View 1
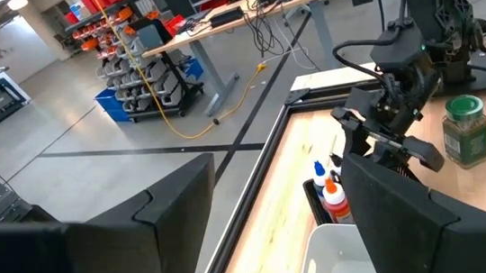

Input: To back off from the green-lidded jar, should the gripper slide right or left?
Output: left
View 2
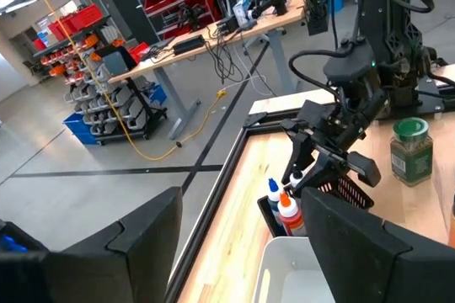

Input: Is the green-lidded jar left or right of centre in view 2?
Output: right
